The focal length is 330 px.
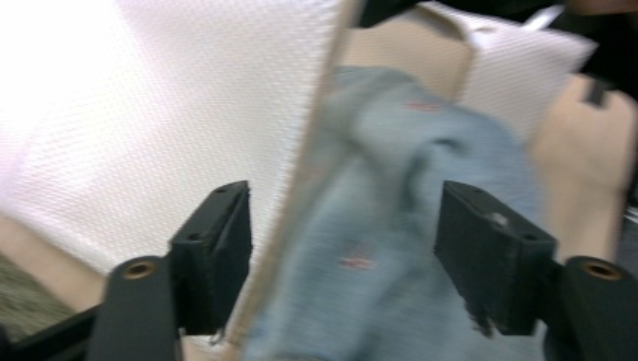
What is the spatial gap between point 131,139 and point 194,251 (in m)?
0.164

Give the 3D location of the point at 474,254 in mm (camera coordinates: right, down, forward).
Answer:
(40, 19, 84)

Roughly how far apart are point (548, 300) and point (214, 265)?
7.1 centimetres

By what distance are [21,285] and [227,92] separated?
0.156 m

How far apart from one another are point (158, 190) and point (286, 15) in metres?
0.121

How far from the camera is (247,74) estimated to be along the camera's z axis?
0.169m

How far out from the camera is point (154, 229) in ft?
0.626

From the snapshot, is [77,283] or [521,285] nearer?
[521,285]

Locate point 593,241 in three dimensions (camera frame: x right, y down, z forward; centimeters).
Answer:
(21.4, 4.7, 25.2)

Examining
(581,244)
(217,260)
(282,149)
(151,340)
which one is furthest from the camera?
(581,244)

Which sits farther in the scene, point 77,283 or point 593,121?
point 593,121

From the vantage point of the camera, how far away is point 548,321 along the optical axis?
0.221 feet

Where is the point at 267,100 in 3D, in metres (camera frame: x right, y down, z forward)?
(-0.027, -0.041, 0.166)

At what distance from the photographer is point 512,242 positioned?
70 mm

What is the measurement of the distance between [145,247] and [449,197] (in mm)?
174

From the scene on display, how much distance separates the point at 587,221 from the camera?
0.260 meters

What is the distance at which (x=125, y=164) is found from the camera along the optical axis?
20.0 cm

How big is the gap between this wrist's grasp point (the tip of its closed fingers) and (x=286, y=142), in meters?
0.061

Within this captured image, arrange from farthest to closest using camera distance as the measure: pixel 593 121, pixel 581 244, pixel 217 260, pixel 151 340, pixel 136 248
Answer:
pixel 593 121
pixel 581 244
pixel 136 248
pixel 217 260
pixel 151 340

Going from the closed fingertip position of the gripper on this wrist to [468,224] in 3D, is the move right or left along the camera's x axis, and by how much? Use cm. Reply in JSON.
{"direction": "right", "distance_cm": 3.0}

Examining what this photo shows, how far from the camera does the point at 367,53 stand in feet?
1.058

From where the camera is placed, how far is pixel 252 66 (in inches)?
6.58

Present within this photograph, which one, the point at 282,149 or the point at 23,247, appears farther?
the point at 23,247

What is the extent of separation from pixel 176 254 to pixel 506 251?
71mm

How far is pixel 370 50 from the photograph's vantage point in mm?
323

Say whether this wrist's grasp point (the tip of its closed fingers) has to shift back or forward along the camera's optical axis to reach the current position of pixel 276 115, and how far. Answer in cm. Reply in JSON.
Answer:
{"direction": "forward", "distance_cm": 5.1}

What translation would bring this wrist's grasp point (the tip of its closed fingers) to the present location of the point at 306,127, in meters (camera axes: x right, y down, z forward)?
(-0.016, -0.033, 0.044)
